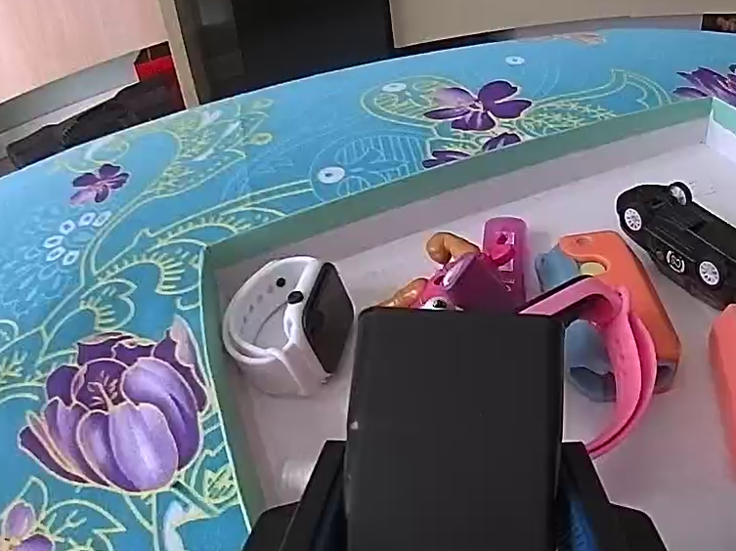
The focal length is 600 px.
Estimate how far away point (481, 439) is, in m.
0.103
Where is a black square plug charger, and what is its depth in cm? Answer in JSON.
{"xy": [454, 397], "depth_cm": 10.7}
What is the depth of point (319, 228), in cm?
25.8
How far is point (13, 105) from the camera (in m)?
1.257
